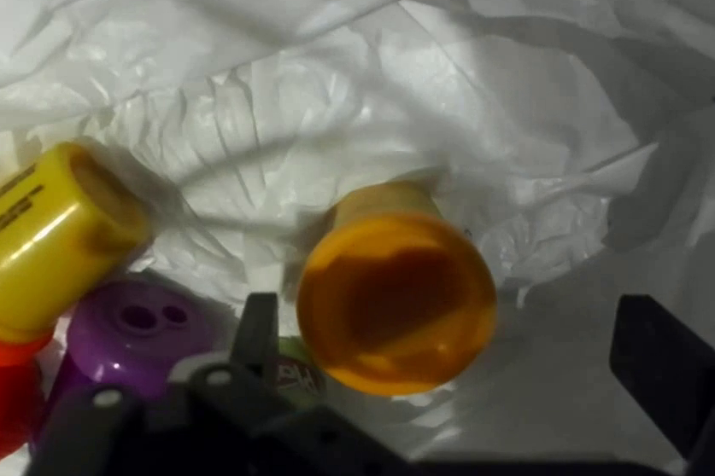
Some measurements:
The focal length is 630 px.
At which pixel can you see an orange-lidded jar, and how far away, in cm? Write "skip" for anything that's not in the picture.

395,303, 16.1 cm

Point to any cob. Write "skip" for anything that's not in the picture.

skip

